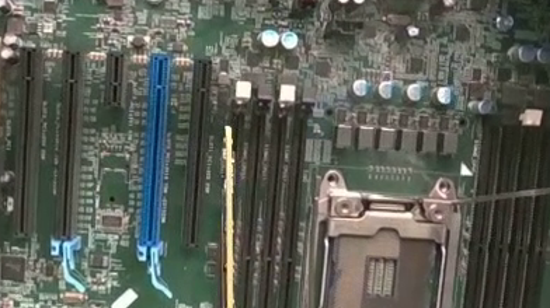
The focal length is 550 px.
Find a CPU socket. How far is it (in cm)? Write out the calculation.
Location: (380, 254)
Edges: (304, 269), (454, 279)
Apparent span = √((454 − 304)² + (279 − 269)²) = 150 px
True span ≈ 7.5 cm
Depth = focal length × true span / apparent span = 550 × 7.5 / 150 = 27.5 cm
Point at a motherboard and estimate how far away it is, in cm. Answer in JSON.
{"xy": [373, 100], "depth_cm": 26.6}
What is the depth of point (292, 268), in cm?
26.9
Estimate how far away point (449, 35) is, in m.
0.266
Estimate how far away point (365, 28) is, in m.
0.264
